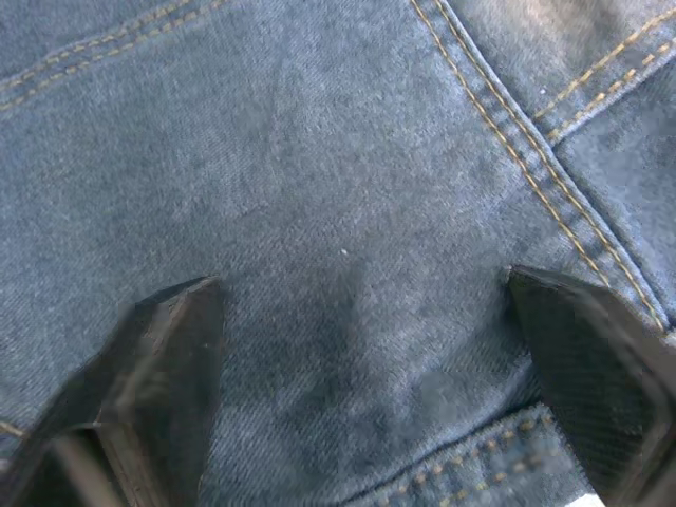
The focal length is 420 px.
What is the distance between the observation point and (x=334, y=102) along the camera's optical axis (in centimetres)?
11.0

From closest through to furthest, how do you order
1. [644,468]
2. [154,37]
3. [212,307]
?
[644,468], [212,307], [154,37]

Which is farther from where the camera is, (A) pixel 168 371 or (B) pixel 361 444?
(B) pixel 361 444

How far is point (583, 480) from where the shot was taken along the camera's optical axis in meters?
0.086

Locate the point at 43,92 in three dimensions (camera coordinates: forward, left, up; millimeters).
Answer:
(114, 83, 43)

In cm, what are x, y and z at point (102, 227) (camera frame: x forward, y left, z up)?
(10.4, 6.0, 0.5)

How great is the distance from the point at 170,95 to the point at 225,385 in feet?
0.256

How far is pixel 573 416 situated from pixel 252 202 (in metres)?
0.083

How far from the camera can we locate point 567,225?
0.101m

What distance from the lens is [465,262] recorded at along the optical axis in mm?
100

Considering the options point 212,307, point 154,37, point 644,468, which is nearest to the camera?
point 644,468

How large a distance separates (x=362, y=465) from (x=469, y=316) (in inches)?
1.62

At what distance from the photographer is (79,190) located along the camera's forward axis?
0.352ft

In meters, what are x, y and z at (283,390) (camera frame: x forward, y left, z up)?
(0.094, 0.013, -0.033)

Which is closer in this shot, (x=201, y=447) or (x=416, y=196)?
(x=201, y=447)

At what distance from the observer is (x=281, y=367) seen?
96 millimetres

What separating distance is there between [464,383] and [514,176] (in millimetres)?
52

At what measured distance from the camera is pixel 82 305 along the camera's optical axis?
3.91 inches

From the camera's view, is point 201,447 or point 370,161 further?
point 370,161

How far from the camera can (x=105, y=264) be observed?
0.334 ft

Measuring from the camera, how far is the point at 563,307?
3.01 inches

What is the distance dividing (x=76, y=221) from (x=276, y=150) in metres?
0.054
